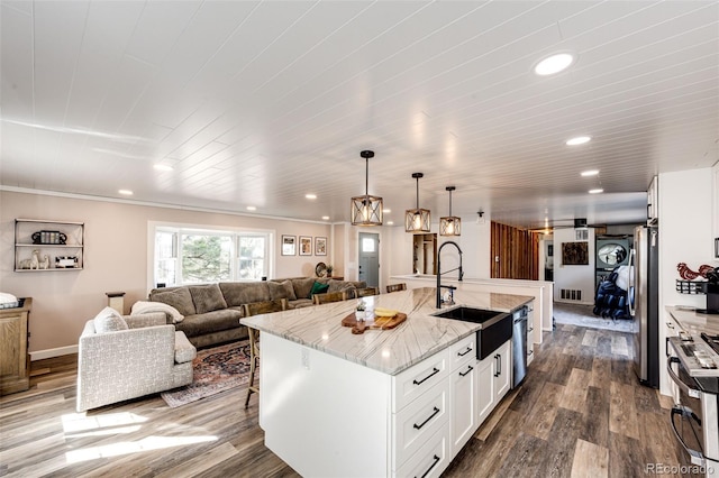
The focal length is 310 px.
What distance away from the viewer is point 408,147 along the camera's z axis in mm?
2557

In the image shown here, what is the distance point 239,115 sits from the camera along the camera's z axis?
6.43ft

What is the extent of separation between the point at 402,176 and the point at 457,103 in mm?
1718

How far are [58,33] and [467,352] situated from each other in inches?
110

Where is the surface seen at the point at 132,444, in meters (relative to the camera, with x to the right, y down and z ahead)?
(-1.78, 1.61, 2.41)

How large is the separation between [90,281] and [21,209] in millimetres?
1275

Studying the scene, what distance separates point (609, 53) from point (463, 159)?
1.57 m

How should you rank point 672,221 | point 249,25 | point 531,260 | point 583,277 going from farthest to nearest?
1. point 531,260
2. point 583,277
3. point 672,221
4. point 249,25

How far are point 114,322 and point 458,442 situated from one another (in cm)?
333

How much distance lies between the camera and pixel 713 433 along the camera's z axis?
1603mm

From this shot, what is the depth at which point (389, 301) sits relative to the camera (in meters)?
3.56

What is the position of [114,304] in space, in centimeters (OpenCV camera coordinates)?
(-374, 100, 470)

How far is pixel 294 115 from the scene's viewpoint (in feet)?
6.43

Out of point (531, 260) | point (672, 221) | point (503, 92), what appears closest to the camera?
point (503, 92)

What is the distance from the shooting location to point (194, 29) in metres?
1.21

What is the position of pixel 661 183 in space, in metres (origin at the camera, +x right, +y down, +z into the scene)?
(3.20, -0.59, 3.27)

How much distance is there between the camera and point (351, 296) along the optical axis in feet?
16.0

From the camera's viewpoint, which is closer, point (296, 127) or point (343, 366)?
point (343, 366)

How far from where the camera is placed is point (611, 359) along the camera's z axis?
14.1ft

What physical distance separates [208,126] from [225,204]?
3.82 meters

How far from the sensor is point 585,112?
1.88m

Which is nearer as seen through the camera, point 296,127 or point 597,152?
point 296,127

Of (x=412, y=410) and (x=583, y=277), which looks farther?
(x=583, y=277)
